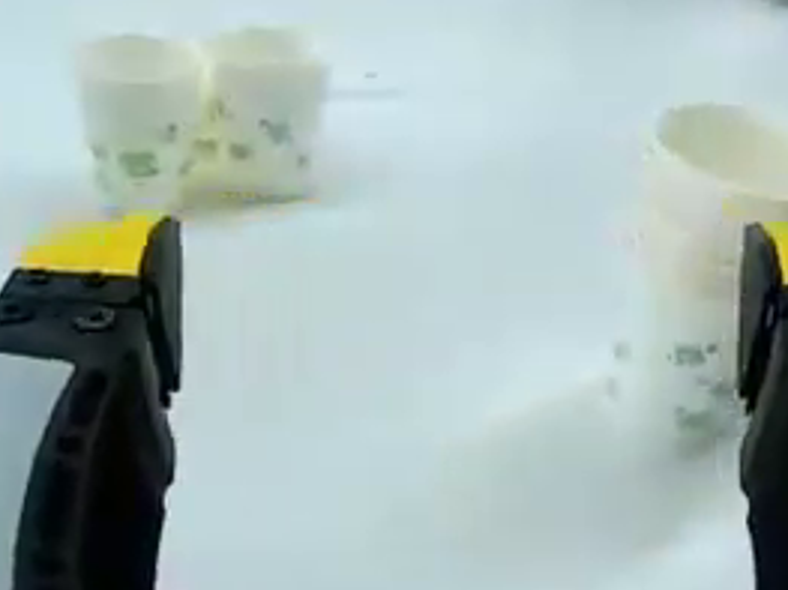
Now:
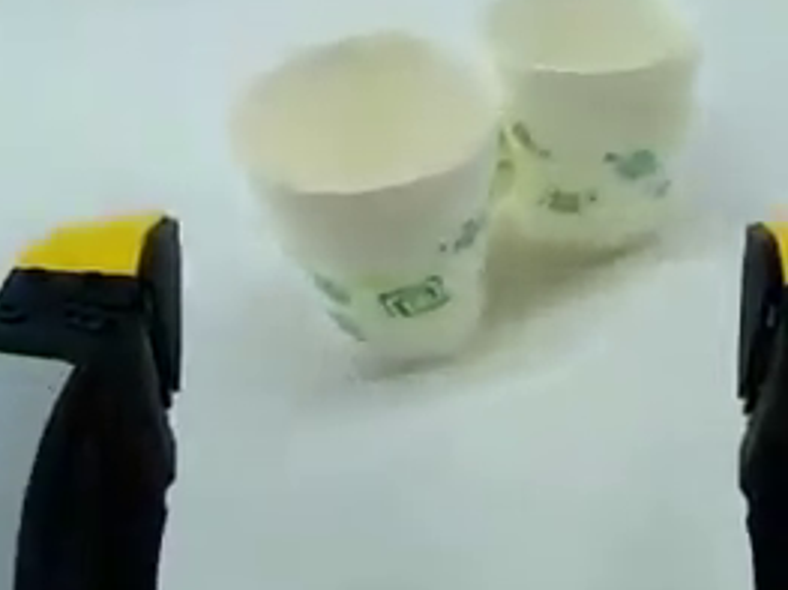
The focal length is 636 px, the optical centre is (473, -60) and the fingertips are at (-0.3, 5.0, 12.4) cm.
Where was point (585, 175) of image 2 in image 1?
[247, 131]
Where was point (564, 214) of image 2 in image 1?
[233, 159]
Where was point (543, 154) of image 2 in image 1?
[227, 116]
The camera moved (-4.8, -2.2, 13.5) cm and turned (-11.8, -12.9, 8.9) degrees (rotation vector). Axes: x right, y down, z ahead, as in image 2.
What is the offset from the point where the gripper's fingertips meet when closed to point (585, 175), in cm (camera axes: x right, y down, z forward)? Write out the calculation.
Match in image 1: (247, 131)
Lens distortion: too large to triangulate
Estimated depth ≈ 19.1 cm
Right of the camera ≈ 3.6 cm
Down from the camera ≈ 7.5 cm
Offset = (right, down, depth) - fingertips = (3.6, 7.5, 19.1) - (-0.3, 5.0, 12.4) = (3.9, 2.5, 6.7) cm
If I closed now, would that point be between the fingertips? no
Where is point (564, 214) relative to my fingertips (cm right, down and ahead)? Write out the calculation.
Match in image 1: (233, 159)
Lens distortion: too large to triangulate
Estimated depth ≈ 20.0 cm
Right of the camera ≈ 3.1 cm
Down from the camera ≈ 9.3 cm
Offset = (right, down, depth) - fingertips = (3.1, 9.3, 20.0) - (-0.3, 5.0, 12.4) = (3.4, 4.3, 7.6) cm
If I closed now, would that point be between the fingertips? no
